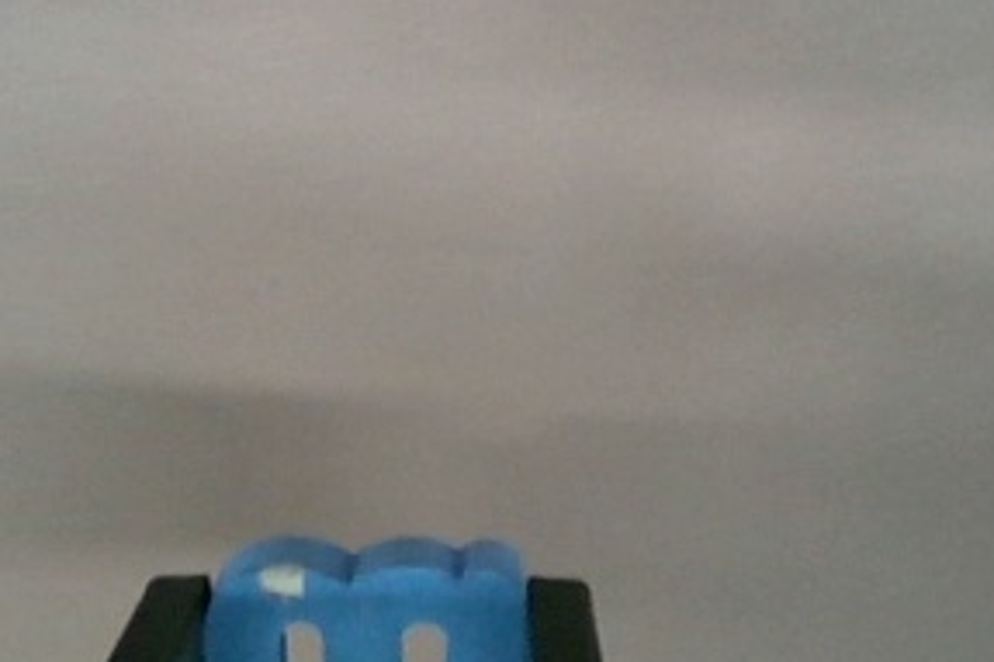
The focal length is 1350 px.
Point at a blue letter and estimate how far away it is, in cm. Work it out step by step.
Position in the image: (372, 642)
Endpoints: (206, 648), (528, 648)
Span in pixels = 528 - 206 = 322 px
Physical span ≈ 3.6 cm
Depth = focal length * physical span / span in pixels = 1350 * 3.6 / 322 = 15.1 cm
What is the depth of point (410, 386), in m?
0.210
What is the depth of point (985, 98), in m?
0.193
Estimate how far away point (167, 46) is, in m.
0.197
